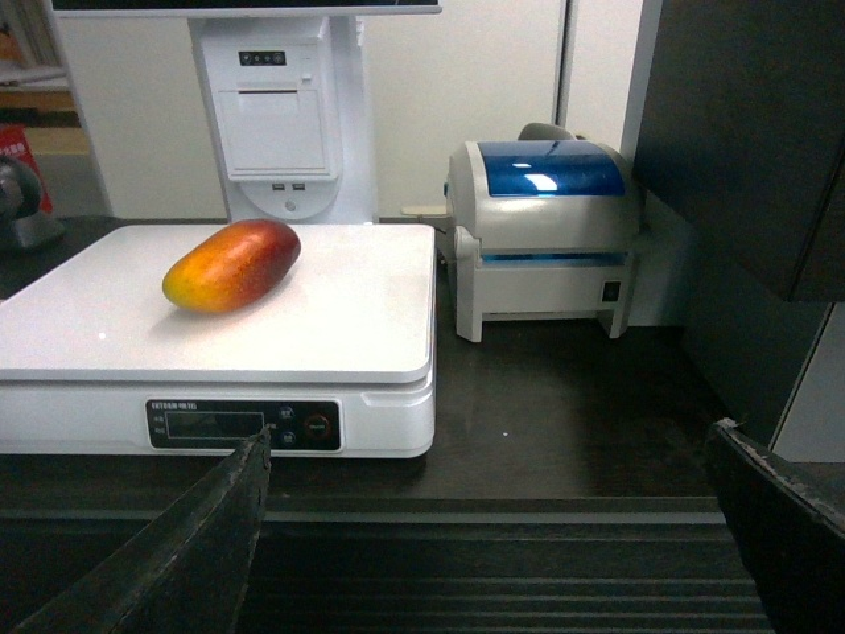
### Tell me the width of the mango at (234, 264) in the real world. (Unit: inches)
Looks like 2.3 in.

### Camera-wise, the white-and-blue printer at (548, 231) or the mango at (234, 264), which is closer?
Looks like the mango.

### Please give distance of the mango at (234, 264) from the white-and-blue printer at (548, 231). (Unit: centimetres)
Close to 27.1 cm.

